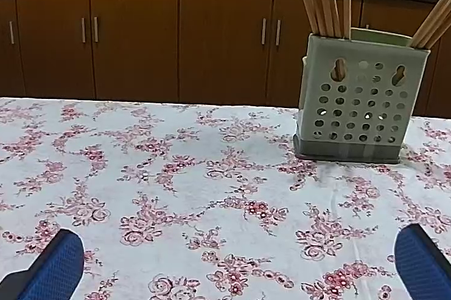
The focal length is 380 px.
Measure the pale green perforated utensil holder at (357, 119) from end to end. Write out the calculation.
True size ≈ 15.8 cm
Edge pixels: (353, 162), (369, 30)
Size in the image = √((369 - 353)² + (162 - 30)²) = 133 px
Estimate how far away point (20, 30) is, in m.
1.457
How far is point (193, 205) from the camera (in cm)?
33.9
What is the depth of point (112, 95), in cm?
161.5
